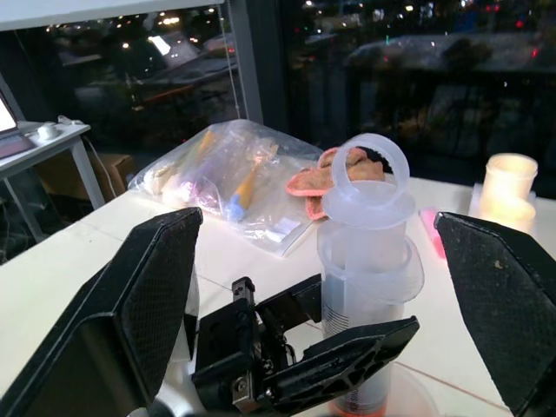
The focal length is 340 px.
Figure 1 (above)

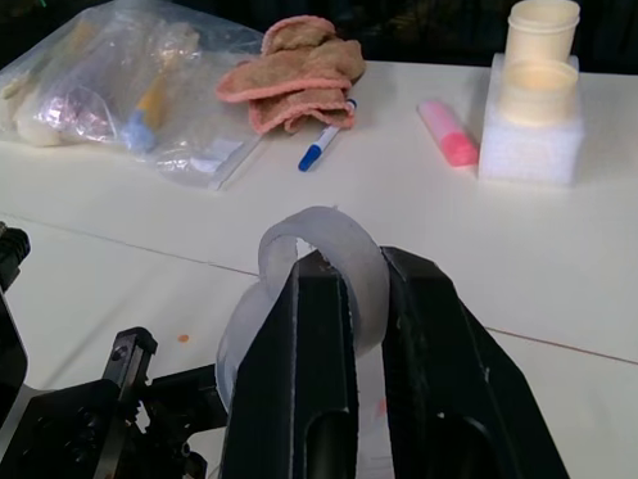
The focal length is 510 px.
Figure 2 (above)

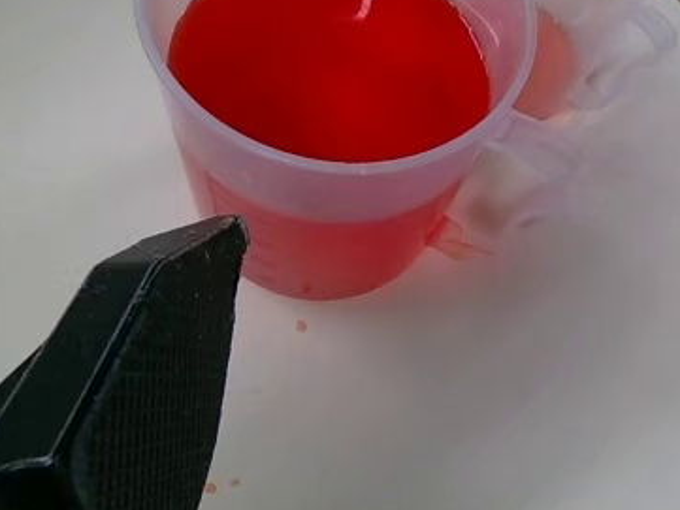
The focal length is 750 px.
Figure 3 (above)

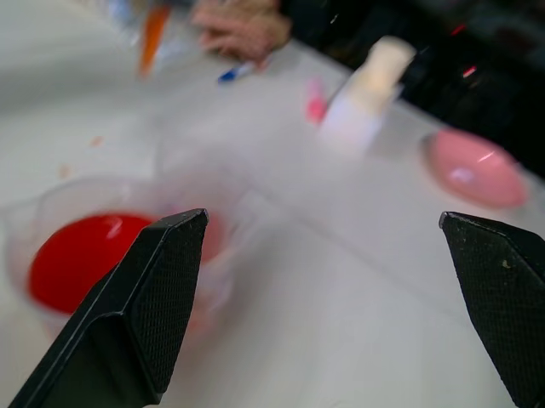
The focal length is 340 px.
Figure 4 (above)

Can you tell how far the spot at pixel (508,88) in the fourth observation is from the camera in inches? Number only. 36.3
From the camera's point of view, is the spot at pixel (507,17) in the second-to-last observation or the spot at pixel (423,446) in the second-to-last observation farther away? spot at pixel (423,446) in the second-to-last observation
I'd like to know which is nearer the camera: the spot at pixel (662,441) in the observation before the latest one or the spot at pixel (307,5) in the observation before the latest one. spot at pixel (307,5) in the observation before the latest one
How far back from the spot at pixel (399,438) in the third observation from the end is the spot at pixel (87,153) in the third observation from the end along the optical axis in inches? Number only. 19.2
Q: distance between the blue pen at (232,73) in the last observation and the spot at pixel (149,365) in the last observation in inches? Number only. 19.7
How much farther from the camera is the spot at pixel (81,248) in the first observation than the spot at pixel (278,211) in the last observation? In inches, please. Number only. 9.2
